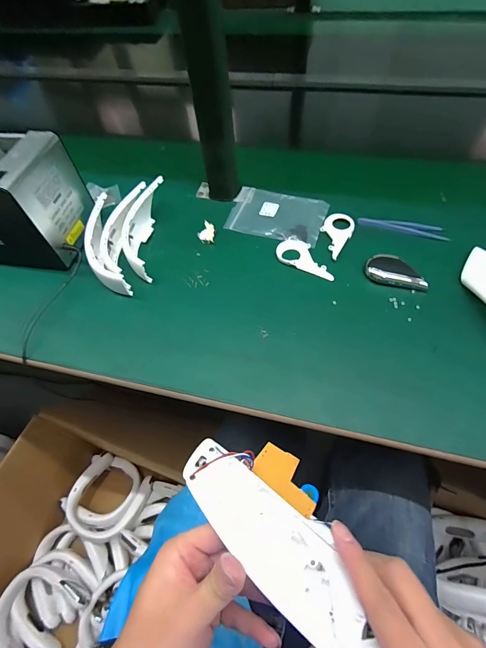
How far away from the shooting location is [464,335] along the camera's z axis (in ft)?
1.36

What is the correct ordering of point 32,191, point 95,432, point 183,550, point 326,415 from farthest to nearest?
point 95,432 > point 32,191 > point 326,415 > point 183,550

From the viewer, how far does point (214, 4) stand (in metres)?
0.38

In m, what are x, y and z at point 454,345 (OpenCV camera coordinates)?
(0.259, 0.026, 0.410)

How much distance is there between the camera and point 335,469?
53.5cm

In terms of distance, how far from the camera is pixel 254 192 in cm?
58.2

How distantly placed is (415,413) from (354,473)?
18.1 centimetres

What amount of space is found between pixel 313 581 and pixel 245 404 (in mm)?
193

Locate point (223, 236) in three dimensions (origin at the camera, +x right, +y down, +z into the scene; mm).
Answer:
(-31, -138, 534)

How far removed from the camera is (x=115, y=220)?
20.04 inches

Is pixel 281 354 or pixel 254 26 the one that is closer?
pixel 281 354

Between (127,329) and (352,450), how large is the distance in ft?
1.28

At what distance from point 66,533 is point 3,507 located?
0.29 meters

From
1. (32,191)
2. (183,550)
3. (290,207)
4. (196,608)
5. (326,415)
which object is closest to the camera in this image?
(196,608)

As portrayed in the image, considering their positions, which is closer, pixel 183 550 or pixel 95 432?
pixel 183 550

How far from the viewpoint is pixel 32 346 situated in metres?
0.45

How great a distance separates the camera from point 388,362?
41.0 centimetres

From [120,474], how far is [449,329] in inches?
41.18

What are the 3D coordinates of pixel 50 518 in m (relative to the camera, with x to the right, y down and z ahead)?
(-0.536, 0.542, 0.937)

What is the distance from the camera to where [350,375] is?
0.40 meters

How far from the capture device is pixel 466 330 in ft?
1.36

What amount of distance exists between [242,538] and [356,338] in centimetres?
26.9

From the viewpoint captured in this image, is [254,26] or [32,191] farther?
[254,26]
